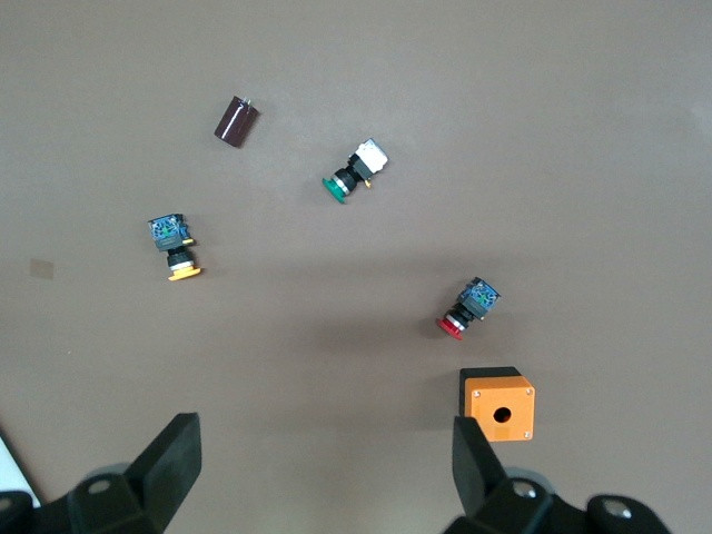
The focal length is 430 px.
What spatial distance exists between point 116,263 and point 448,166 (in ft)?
1.44

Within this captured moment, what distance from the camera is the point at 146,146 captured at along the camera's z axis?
52.3 centimetres

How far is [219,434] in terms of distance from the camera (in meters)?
0.60

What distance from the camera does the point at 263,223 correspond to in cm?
54.2

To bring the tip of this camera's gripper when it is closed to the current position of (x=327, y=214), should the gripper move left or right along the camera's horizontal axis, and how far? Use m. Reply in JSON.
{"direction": "left", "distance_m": 0.028}

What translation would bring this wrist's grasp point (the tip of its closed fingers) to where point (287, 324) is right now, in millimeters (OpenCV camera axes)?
(-83, 13, 404)

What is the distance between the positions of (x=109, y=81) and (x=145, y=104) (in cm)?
4.8

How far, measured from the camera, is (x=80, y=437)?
59.8 centimetres

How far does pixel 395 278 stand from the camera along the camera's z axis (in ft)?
1.82

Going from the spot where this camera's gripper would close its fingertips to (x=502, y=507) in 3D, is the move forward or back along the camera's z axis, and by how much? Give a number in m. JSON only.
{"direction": "back", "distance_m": 0.065}

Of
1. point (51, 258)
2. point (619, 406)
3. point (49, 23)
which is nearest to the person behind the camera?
point (49, 23)

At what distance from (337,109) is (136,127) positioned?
0.25 meters

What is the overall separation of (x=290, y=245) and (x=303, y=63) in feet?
0.71

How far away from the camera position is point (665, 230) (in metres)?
0.55

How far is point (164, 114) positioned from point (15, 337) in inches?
14.25

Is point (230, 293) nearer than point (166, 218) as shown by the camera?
No

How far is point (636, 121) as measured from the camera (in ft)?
1.71

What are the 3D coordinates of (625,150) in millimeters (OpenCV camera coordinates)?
(329, -146, 526)

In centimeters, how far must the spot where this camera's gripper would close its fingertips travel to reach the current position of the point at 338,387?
43.4

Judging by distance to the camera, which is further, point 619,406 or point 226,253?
point 619,406

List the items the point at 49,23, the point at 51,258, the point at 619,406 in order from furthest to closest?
1. the point at 619,406
2. the point at 51,258
3. the point at 49,23

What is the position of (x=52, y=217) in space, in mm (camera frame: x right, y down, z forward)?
(-387, -65, 539)

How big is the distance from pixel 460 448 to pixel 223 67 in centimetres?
51.0

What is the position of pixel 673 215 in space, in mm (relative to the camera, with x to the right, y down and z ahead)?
(400, -68, 542)

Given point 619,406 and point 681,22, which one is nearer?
point 681,22

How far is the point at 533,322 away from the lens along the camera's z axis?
0.57 metres

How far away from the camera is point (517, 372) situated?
57.2 cm
